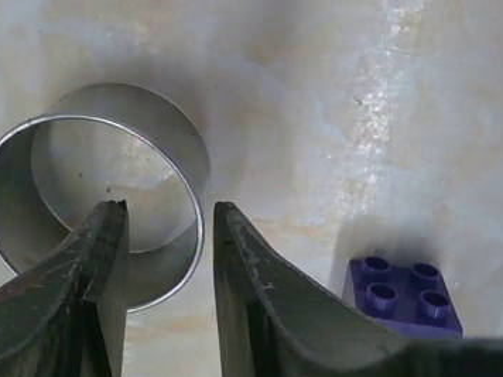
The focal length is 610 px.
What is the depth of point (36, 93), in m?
0.213
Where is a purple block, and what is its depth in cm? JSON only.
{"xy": [397, 294], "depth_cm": 19.0}
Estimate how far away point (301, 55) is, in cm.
19.3
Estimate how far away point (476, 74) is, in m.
0.185
